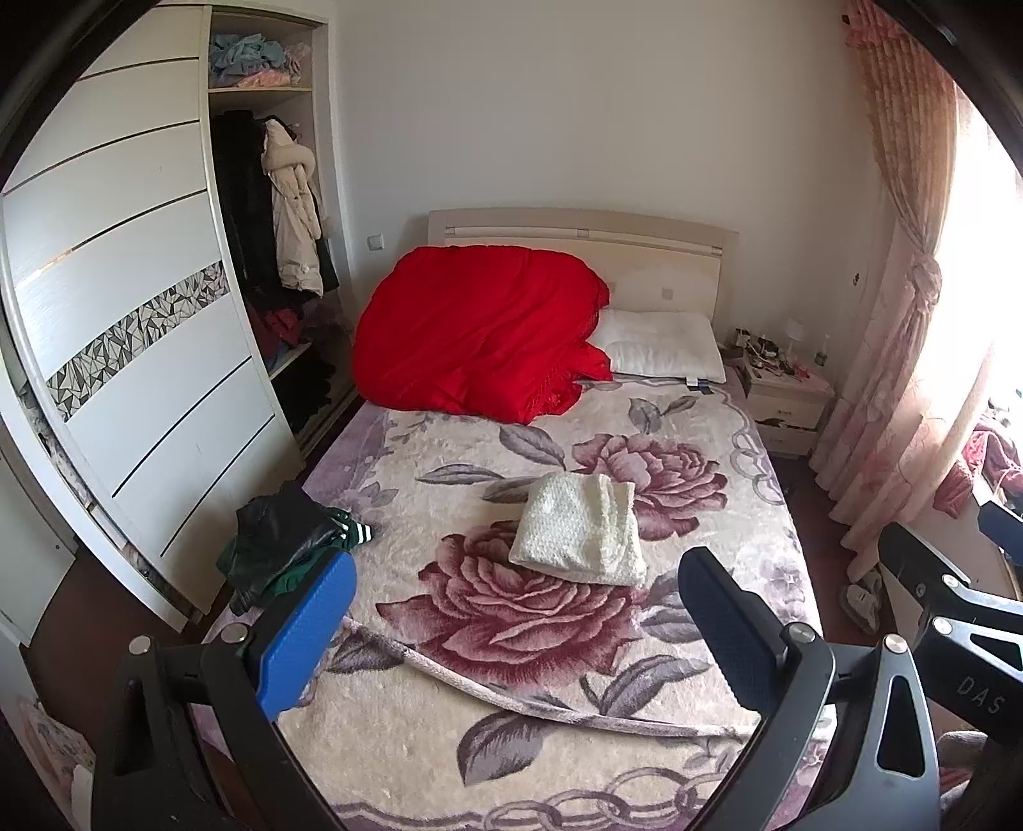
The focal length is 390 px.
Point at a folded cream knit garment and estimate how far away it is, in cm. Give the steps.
Pixel: (578, 534)
Opposite edges: (519, 522), (638, 533)
Size in pixels = sqrt((638 - 519)^2 + (533 - 522)^2) = 120 px
Physical size: about 24.6 cm
Distance from the camera = focal length * physical size / size in pixels = 390 * 24.6 / 120 = 80.0 cm
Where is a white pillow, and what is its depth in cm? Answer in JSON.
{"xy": [664, 346], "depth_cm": 136.0}
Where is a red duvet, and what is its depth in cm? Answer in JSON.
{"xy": [480, 333], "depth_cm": 120.5}
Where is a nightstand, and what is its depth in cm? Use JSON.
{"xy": [786, 397], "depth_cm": 131.6}
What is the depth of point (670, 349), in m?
1.348
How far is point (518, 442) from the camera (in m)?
1.109
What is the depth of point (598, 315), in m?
1.462
